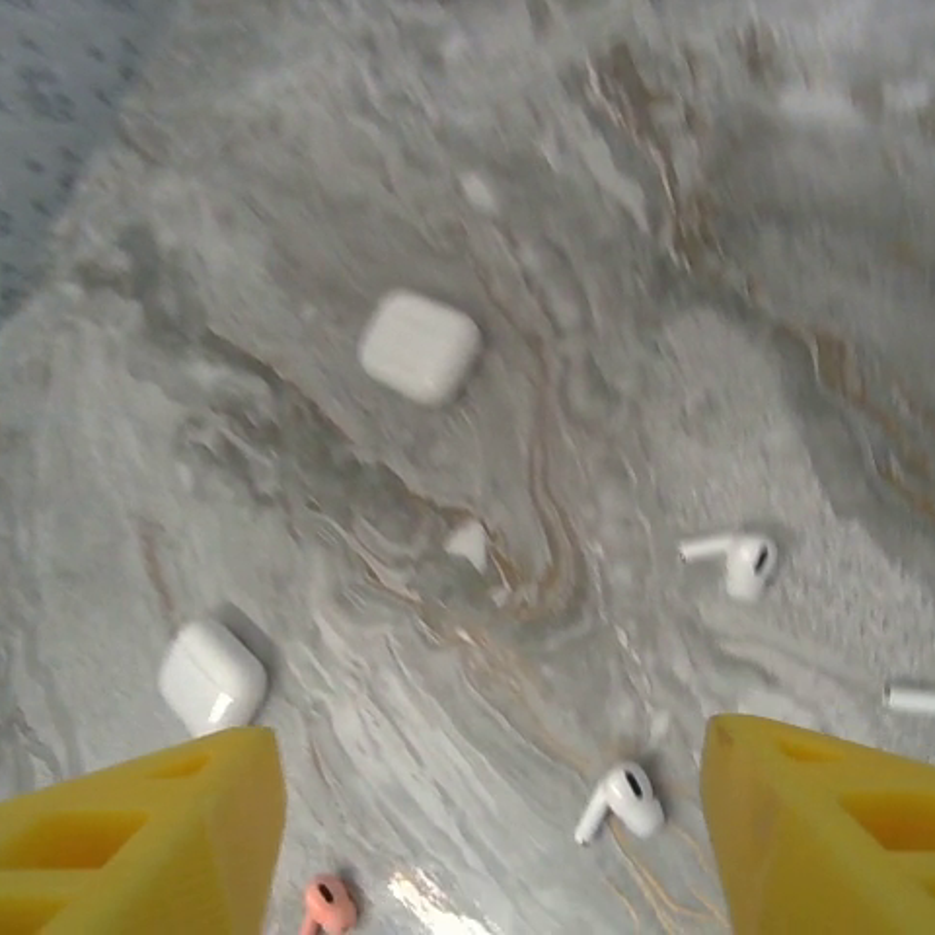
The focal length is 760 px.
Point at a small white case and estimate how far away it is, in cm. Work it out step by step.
Location: (417, 345)
Endpoints: (397, 389), (440, 304)
Size in pixels = sqrt((440 - 397)^2 + (389 - 304)^2) = 95 px
True size ≈ 4.2 cm
Distance = focal length * true size / size in pixels = 760 * 4.2 / 95 = 33.6 cm
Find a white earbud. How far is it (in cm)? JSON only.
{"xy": [626, 793], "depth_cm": 23.9}
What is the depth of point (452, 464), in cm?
33.2
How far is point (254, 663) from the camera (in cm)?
34.5
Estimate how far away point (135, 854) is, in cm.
6.3
